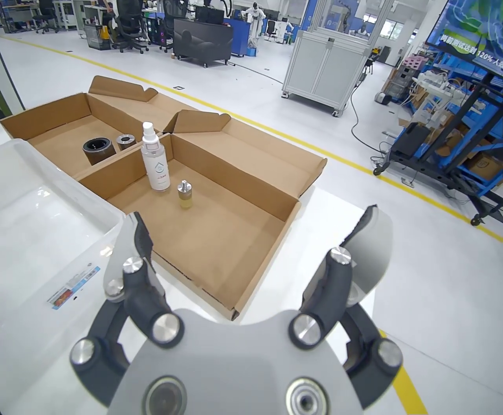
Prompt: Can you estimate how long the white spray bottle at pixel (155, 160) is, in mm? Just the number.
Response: 140

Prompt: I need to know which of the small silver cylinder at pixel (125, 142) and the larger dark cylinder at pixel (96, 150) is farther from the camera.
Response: small silver cylinder

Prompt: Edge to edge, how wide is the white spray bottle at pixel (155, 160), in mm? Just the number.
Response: 40

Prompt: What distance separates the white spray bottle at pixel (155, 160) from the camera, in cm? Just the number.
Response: 34

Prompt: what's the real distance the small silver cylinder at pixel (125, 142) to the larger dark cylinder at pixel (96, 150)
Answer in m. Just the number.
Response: 0.07

